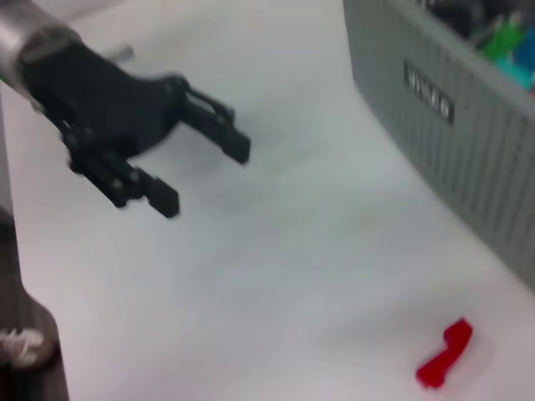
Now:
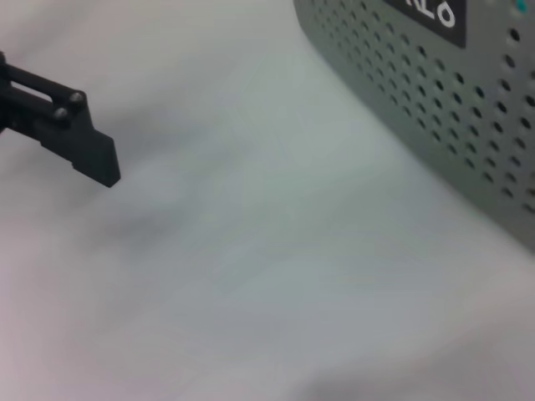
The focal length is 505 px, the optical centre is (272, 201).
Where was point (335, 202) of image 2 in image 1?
[367, 206]
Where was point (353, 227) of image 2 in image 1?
[377, 223]
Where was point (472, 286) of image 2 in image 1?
[448, 265]
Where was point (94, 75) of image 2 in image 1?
hidden
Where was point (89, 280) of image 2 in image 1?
[200, 240]
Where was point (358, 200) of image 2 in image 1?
[382, 206]
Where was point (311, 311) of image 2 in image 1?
[347, 271]
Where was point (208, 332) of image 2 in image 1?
[280, 278]
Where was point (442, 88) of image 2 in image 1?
[440, 145]
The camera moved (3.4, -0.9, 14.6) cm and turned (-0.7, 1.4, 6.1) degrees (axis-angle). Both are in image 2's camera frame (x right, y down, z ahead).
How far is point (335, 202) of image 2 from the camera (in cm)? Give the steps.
In image 1: (367, 206)
Lens distortion: small
With the camera's turn undone = (367, 206) rotated by (0.7, -1.4, -6.1) degrees = (354, 190)
Parallax in x = 354 - 335 = 19 px
Pixels from centre = 354 - 272 = 82 px
Depth = (focal length × move right - pixels from centre × move ahead) / parallax = (505 × 3.4 - 82 × 14.6) / 19 = (1717 - 1197.2) / 19 = 519.8 / 19 = 27.4 cm
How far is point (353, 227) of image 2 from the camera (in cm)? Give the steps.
In image 1: (377, 223)
Lens distortion: small
With the camera's turn undone = (377, 223) rotated by (0.7, -1.4, -6.1) degrees = (366, 206)
Parallax in y = 206 - 227 = -21 px
Pixels from centre = 206 - 201 = 5 px
Depth = (focal length × move down - pixels from centre × move ahead) / parallax = (505 × (-0.9) - 5 × 14.6) / (-21) = (-454.5 - 73) / (-21) = -527.5 / (-21) = 25.1 cm
